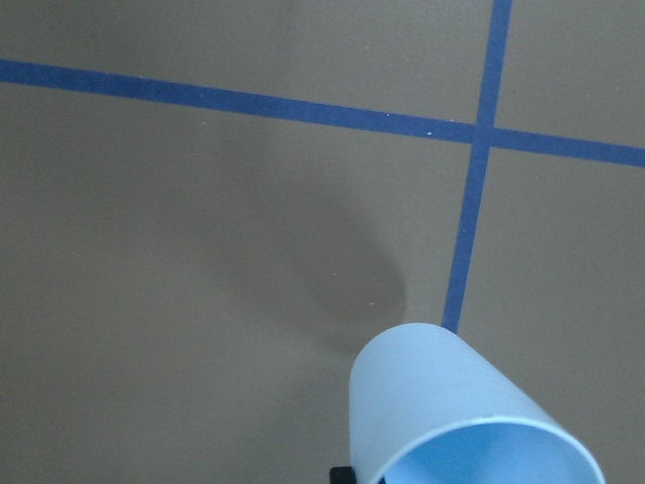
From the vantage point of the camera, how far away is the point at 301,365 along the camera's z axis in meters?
0.253

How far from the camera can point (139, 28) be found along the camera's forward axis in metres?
0.216

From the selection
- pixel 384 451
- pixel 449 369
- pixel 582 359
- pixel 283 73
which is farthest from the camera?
pixel 582 359

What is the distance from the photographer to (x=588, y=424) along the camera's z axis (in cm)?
27.9

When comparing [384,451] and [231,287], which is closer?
[384,451]

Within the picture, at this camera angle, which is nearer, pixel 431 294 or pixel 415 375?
pixel 415 375

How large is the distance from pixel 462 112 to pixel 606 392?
0.614 feet

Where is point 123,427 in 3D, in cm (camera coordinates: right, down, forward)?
(-10.5, 9.7, 24.7)

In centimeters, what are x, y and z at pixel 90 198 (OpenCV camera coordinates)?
(-11.2, -2.2, 22.6)

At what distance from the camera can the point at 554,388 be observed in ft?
0.894

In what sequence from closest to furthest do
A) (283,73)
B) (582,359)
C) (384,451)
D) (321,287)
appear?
(384,451)
(283,73)
(321,287)
(582,359)

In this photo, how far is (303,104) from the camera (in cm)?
23.0

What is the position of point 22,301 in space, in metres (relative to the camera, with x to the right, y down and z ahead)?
(-0.148, 0.029, 0.231)

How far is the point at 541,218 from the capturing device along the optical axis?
0.253 meters

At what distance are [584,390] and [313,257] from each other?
180 mm

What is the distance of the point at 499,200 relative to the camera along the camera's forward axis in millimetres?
249

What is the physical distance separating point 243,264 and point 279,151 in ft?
0.197

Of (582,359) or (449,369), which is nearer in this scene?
(449,369)

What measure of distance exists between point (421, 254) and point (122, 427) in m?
0.183

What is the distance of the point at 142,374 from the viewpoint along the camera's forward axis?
0.800 feet

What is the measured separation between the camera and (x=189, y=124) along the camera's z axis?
226mm

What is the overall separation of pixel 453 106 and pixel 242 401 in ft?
0.625

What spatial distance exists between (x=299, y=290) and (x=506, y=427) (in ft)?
0.375
